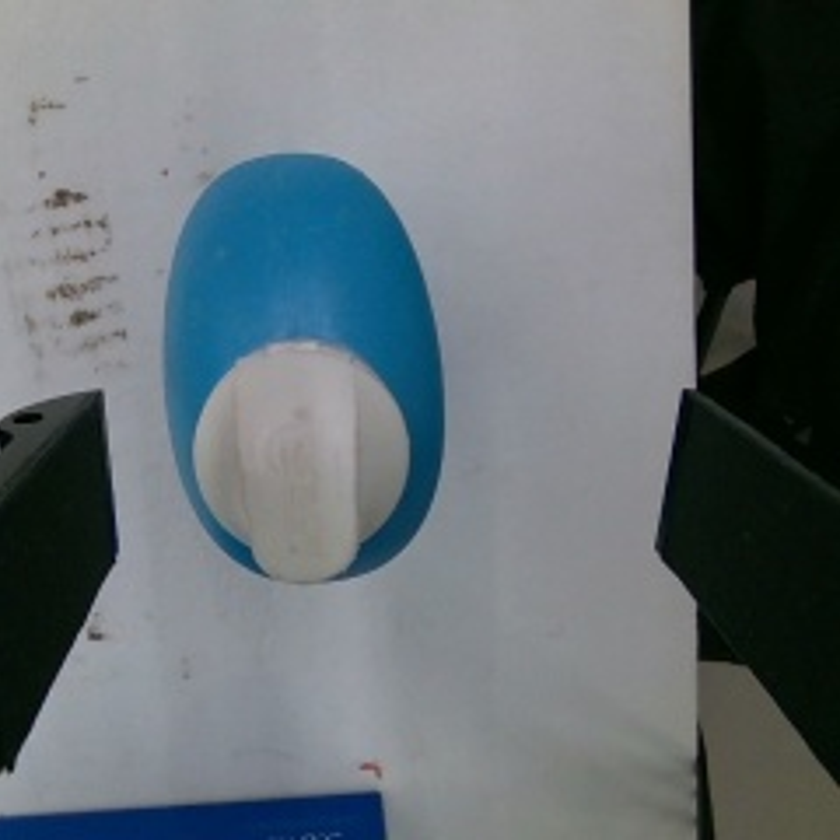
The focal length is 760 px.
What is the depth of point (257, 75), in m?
0.28
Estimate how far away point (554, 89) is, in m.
0.28
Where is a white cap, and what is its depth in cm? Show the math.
Position in the image: (299, 435)
Edge pixels: (224, 377), (375, 528)
Apparent size = sqrt((375 - 224)**2 + (528 - 377)**2) = 214 px
Physical size ~ 3.2 cm
Depth = focal length * physical size / apparent size = 760 * 3.2 / 214 = 11.4 cm
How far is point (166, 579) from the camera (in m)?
0.32
